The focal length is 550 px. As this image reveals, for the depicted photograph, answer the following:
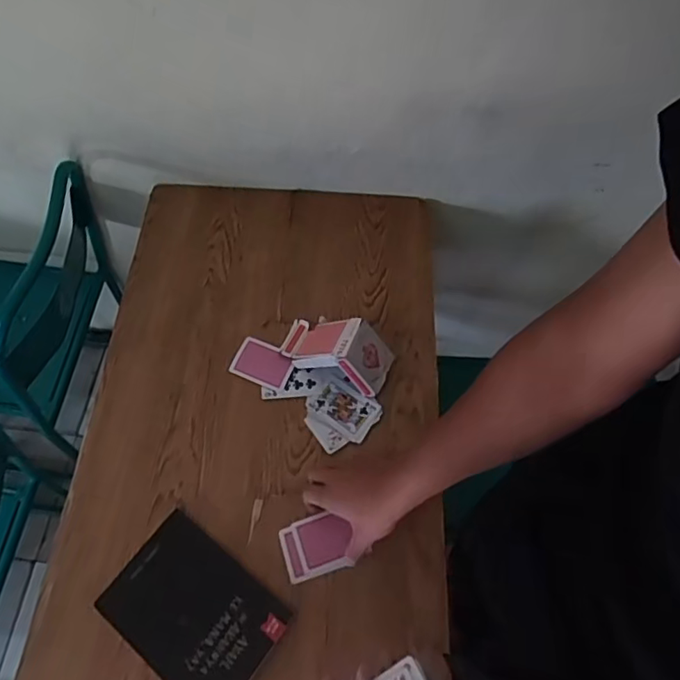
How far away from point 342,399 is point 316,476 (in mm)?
134

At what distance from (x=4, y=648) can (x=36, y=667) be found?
2.473 ft

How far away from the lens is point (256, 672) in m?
0.640

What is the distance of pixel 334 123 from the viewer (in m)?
0.800

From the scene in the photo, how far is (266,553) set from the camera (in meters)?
0.698

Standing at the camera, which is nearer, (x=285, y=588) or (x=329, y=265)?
(x=285, y=588)

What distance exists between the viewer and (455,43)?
67.1cm

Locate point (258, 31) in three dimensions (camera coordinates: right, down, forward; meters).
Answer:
(-0.104, -0.399, 0.666)

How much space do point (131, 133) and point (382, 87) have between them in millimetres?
397

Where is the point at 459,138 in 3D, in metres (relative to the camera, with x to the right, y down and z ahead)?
(0.182, -0.308, 0.823)

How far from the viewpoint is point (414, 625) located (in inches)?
26.55

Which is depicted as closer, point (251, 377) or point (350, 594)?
point (350, 594)

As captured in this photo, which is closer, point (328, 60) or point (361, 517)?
point (361, 517)

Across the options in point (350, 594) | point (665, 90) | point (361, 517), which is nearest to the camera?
point (361, 517)

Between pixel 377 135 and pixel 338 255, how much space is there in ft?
0.642

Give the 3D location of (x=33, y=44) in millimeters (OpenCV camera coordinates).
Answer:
(-413, -398, 678)

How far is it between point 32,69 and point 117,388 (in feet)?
1.524

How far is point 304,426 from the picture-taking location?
76.4 centimetres

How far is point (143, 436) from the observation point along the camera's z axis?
75.4 cm

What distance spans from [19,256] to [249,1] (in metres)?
0.826

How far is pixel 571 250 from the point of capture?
3.526 ft

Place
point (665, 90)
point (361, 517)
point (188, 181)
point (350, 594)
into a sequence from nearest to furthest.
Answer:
point (361, 517) → point (350, 594) → point (665, 90) → point (188, 181)

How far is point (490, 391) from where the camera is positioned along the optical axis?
455mm
